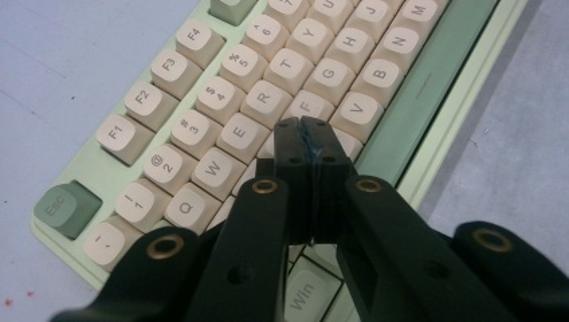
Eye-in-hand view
1. Who is nearer to the camera, pixel <368, 81> or pixel <19, 213>? Tell me briefly.
Pixel <368, 81>, it seems.
2. Is pixel <403, 267> set back farther from the camera than pixel <367, 160>?
No
3. Depth reading at pixel <546, 212>? Round it. Tell me briefly.
Roughly 12 cm from the viewpoint.
4. Pixel <219, 181> is how far from the camera? Round it. Tell me briefly.
About 12 cm from the camera.
5. Report the point-to-point distance between pixel <65, 67> and pixel <403, 267>. Round it. Tell me briefly.
The distance is about 24 cm.
6. Say how far pixel <19, 213> is from pixel <368, 81>. Round it. Tell me briefly.
About 20 cm, straight-line.
7. What's the straight distance from pixel <367, 160> over to pixel <219, 181>? Round it. Tell me briefly.
I'd say 6 cm.
8. What is the depth value of pixel <65, 67>? Round it. Tell me briefly.
Maybe 20 cm.
